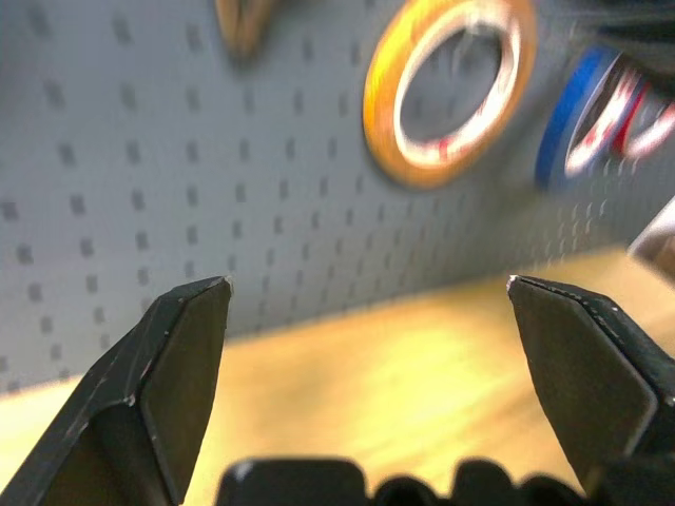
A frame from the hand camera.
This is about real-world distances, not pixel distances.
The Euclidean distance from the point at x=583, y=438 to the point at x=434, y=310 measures 287 millimetres.
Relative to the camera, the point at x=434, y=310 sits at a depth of 360 millimetres.
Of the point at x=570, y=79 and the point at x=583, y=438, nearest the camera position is the point at x=583, y=438.
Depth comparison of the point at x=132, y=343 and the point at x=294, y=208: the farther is the point at x=294, y=208.
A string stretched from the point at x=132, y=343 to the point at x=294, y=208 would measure 174 millimetres.
